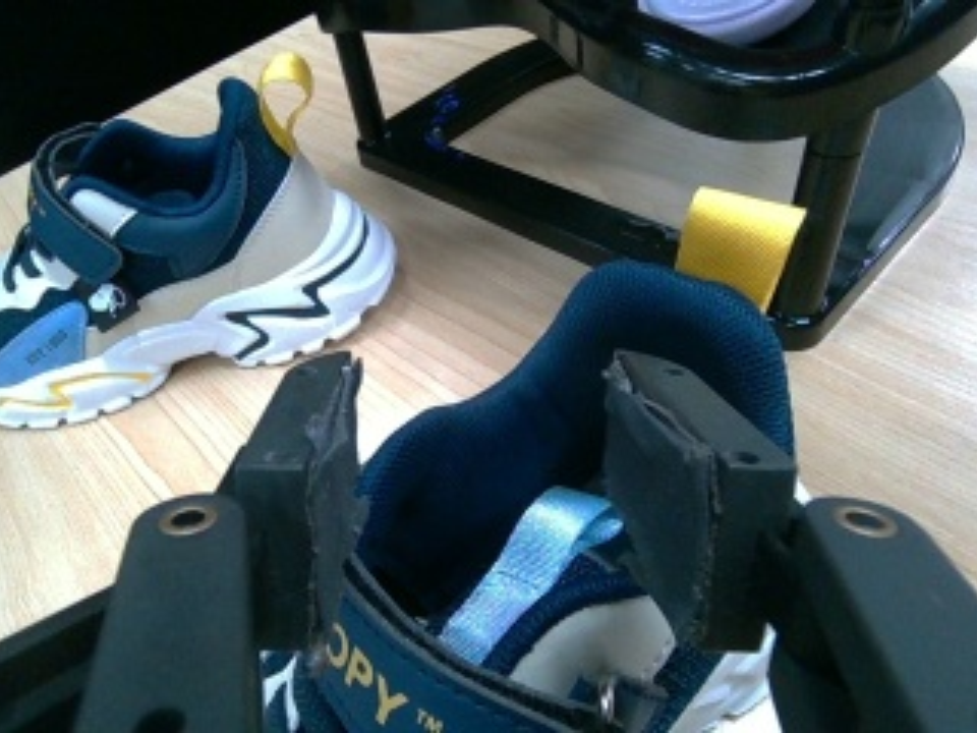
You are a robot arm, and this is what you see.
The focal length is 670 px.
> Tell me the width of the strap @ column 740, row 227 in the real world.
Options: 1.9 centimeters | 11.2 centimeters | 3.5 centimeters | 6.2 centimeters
1.9 centimeters
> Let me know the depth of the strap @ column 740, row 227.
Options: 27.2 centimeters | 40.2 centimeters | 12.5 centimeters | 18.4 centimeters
12.5 centimeters
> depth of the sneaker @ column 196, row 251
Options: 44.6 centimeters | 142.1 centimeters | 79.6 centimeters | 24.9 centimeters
24.9 centimeters
